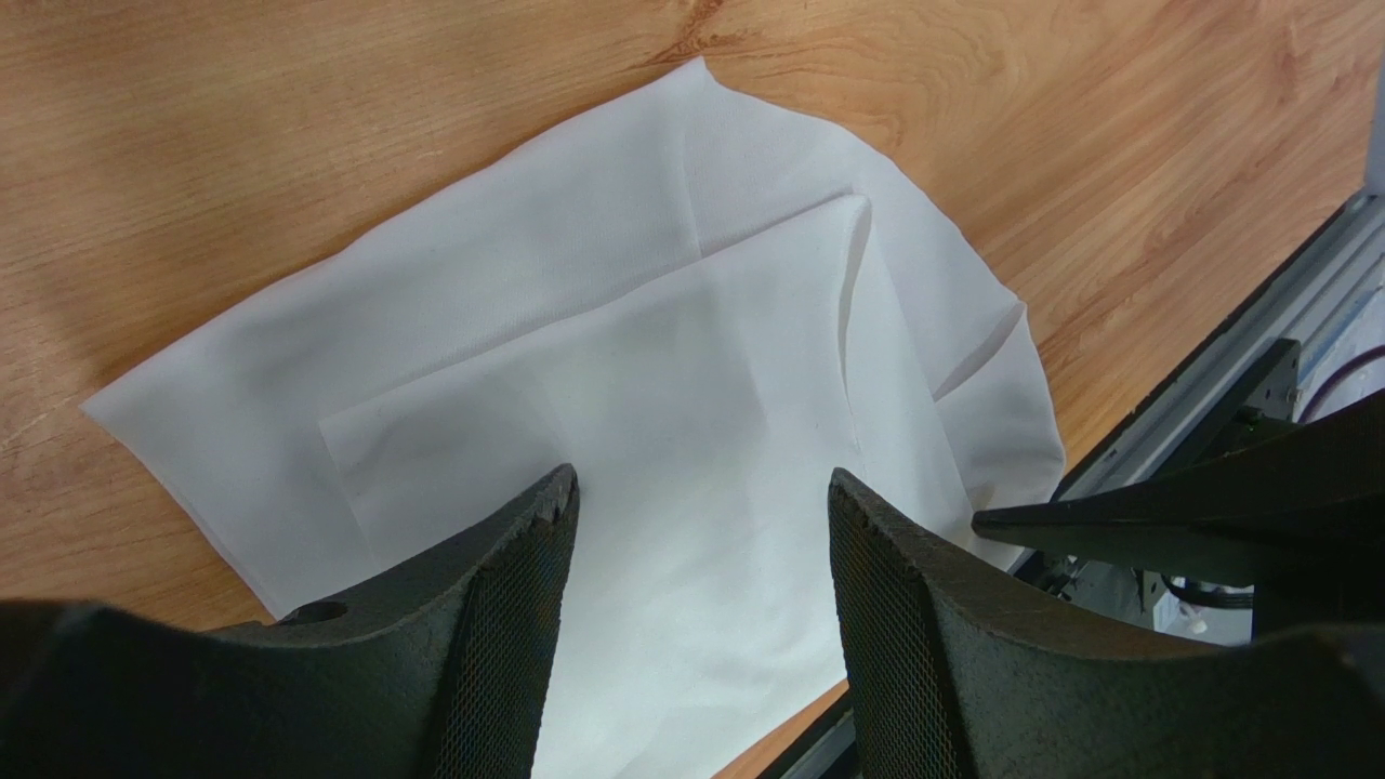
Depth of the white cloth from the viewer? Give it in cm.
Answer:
16.1 cm
